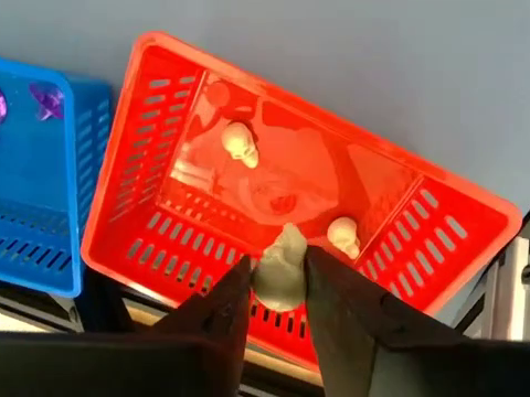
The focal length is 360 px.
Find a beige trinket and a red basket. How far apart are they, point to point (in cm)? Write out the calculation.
Beige trinket: at (281, 265), depth ≈ 10.3 cm
Red basket: at (396, 221), depth ≈ 19.0 cm
Gap in the image plane ≈ 7.4 cm
Depth gap = 19.0 − 10.3 = 8.7 cm
Total distance = √(gap in the image plane² + depth gap²) = √(7.4² + 8.7²) = 11.4 cm
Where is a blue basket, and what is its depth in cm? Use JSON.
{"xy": [11, 210], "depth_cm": 23.2}
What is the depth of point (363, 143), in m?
0.132
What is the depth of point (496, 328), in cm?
17.6
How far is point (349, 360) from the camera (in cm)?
7.3
